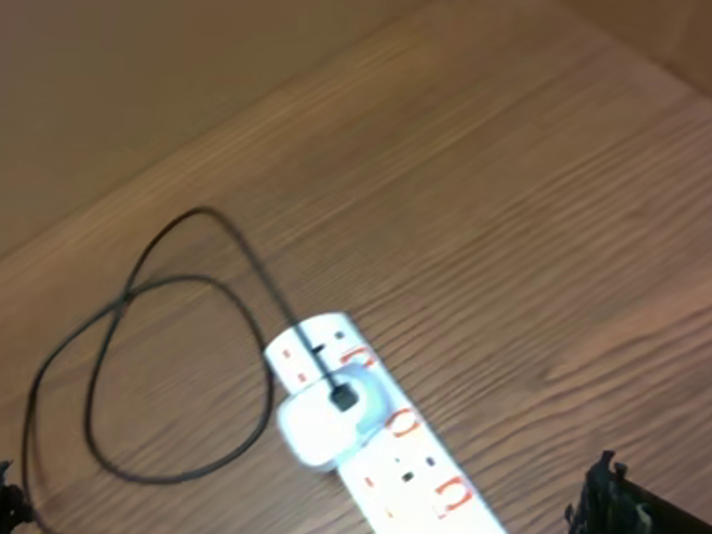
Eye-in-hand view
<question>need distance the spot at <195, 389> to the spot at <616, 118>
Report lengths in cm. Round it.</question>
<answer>41 cm</answer>
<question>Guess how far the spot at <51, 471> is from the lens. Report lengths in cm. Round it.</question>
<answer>44 cm</answer>
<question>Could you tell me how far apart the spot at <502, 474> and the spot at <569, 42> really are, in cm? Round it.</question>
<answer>39 cm</answer>
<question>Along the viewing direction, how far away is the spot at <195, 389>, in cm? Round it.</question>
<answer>46 cm</answer>
